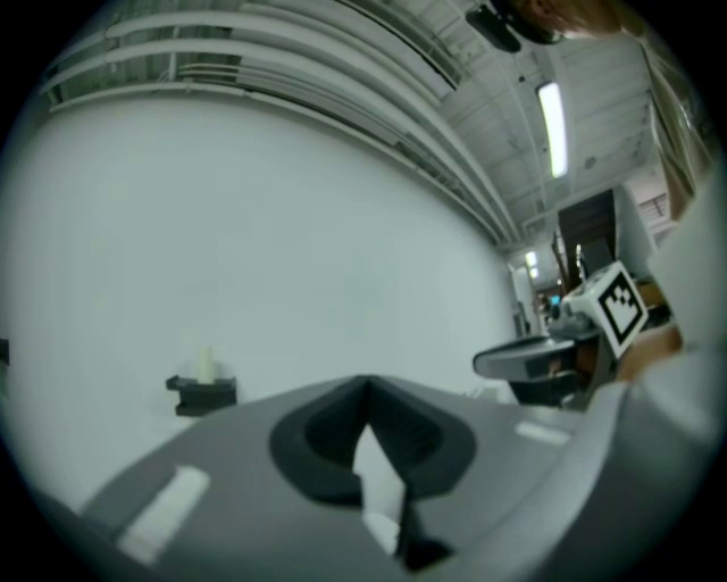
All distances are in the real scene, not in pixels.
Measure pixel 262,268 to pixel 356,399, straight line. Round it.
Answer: 55 cm
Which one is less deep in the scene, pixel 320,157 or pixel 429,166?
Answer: Pixel 320,157
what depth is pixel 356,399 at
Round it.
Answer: 9 cm
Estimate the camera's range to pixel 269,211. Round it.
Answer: 56 cm
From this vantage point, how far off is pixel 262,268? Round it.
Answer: 51 cm
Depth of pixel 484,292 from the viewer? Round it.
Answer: 172 cm
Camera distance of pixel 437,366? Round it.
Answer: 91 cm
